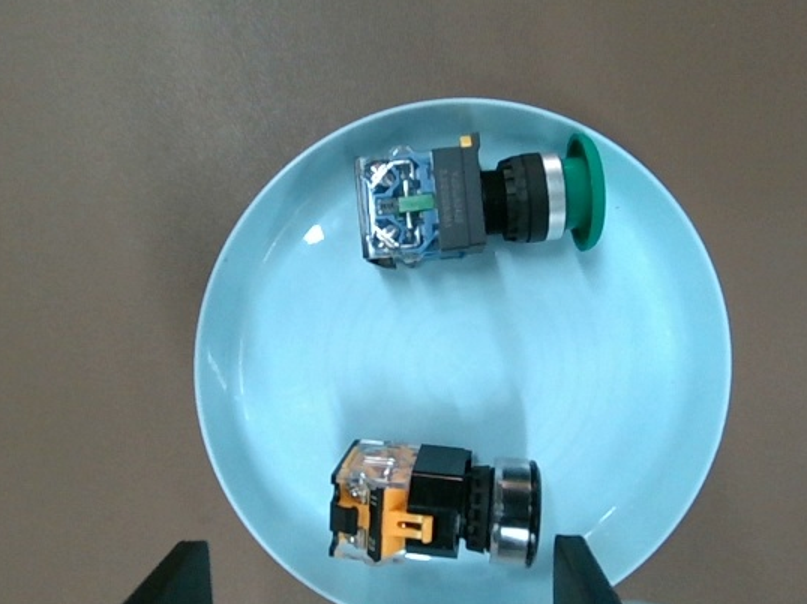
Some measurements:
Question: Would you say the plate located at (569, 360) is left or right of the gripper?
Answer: right

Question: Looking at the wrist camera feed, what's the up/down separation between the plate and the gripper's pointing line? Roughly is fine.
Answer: up by 47 millimeters

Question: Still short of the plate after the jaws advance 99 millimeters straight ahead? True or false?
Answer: false

